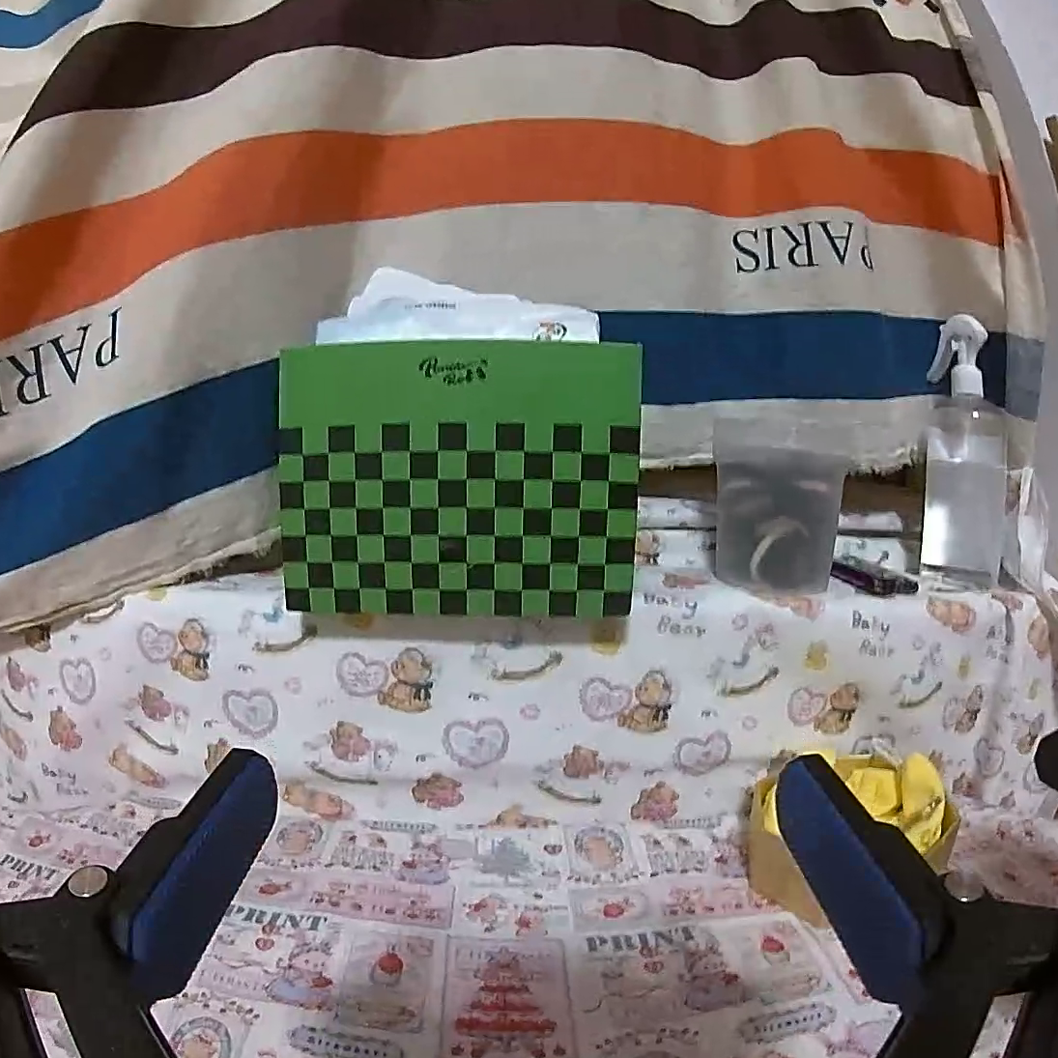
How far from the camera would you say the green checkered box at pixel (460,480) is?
26.7 centimeters
